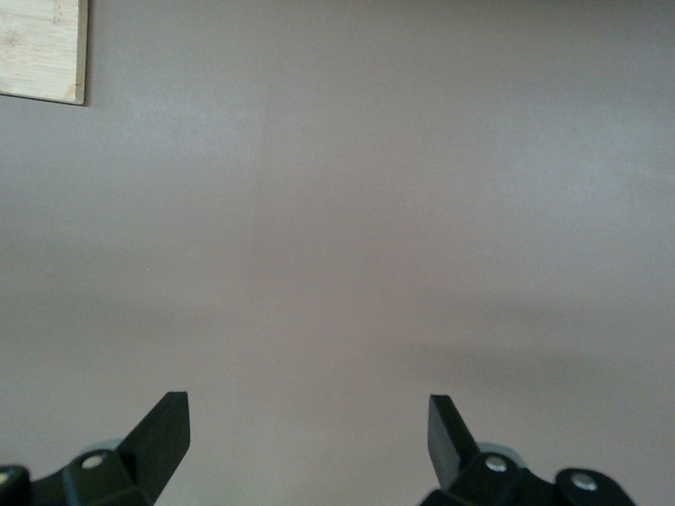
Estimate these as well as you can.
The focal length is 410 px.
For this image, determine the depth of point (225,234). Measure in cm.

53.9

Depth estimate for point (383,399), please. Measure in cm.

56.3

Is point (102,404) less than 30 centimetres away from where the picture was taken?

No

